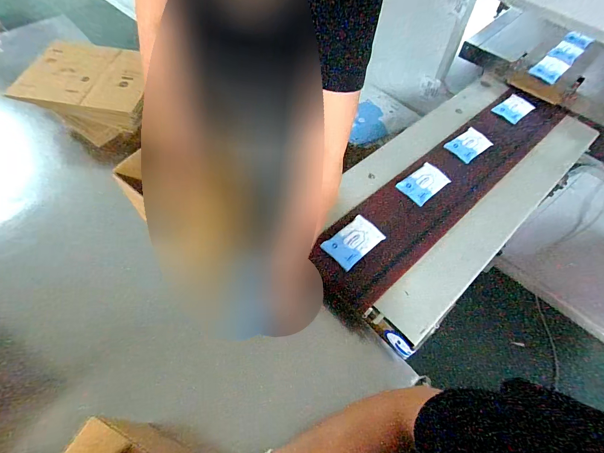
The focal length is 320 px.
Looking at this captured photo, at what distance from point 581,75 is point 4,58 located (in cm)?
274.4

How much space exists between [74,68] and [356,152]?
110.9 centimetres

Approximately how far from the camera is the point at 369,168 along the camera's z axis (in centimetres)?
98.0

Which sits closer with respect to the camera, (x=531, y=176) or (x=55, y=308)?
(x=55, y=308)

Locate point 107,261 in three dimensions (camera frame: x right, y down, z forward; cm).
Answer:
(-66.7, 12.5, 115.1)

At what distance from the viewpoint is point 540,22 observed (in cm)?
126.3

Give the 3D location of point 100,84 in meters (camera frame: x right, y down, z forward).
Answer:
(-0.607, -0.428, 1.044)

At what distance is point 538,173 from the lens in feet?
4.528

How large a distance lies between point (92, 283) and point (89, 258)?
0.084 m

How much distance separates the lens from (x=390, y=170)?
0.974m

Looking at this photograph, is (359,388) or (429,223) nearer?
(359,388)

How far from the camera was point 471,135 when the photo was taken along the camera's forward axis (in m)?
1.121

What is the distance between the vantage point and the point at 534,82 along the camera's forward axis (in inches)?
55.57

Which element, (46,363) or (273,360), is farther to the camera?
(46,363)

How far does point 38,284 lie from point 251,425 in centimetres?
79.5

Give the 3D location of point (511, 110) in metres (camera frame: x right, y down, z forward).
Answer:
(0.869, -0.475, 1.307)

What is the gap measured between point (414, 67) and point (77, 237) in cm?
164.6

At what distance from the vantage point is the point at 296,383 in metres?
0.815

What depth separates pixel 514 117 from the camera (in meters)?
1.266

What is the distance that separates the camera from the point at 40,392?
99.7 cm

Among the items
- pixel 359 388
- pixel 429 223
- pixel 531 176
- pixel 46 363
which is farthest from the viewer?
pixel 531 176

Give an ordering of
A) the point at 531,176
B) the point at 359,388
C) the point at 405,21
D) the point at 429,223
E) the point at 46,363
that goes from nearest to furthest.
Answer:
1. the point at 359,388
2. the point at 429,223
3. the point at 46,363
4. the point at 531,176
5. the point at 405,21

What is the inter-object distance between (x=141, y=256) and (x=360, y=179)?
2.724 ft
